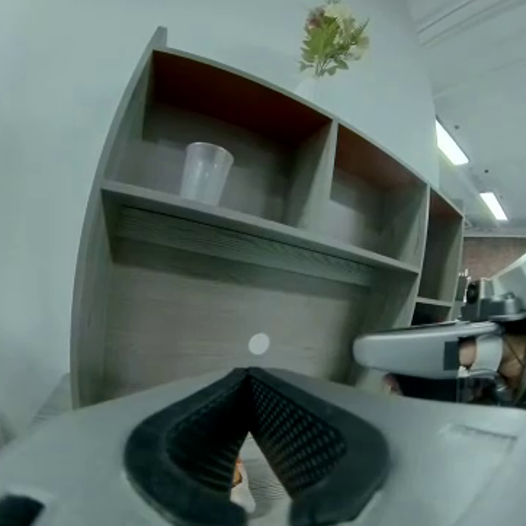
Guess how far the cup at (204, 170) is from the lens.
approx. 0.262 m
Do you know how wide the cup at (204, 170) is?
approx. 0.056 m
